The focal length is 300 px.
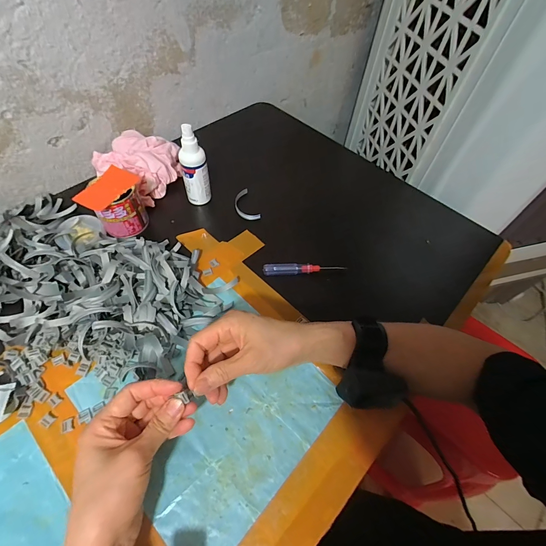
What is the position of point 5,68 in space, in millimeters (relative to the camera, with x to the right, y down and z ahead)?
(-333, -256, 378)

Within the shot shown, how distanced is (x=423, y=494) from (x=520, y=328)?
793 mm

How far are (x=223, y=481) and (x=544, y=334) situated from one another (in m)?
1.385

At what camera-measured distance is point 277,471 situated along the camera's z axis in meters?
0.310

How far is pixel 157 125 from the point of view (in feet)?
1.877

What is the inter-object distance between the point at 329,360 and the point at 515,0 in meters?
0.576

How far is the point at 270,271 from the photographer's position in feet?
1.443

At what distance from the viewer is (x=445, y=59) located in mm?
571

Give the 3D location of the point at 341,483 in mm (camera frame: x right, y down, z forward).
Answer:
(69, 215, 309)

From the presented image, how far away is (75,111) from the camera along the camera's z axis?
18.10 inches

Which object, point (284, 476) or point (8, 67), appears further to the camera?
point (8, 67)

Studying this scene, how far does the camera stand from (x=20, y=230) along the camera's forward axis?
0.421m

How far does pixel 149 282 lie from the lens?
1.297 feet

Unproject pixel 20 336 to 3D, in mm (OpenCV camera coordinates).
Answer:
(-303, 76, 363)

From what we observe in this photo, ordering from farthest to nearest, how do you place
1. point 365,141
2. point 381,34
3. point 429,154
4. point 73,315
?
point 365,141 > point 381,34 > point 429,154 > point 73,315

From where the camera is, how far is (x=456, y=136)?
588 millimetres

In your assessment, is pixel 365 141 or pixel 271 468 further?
pixel 365 141

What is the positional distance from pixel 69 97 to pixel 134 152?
10.9cm

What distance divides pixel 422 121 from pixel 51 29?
665 mm

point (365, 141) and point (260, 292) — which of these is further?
point (365, 141)

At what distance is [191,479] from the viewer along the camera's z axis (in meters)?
0.301

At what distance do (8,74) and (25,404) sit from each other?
0.402 metres

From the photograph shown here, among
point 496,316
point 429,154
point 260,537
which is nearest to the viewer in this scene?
point 260,537
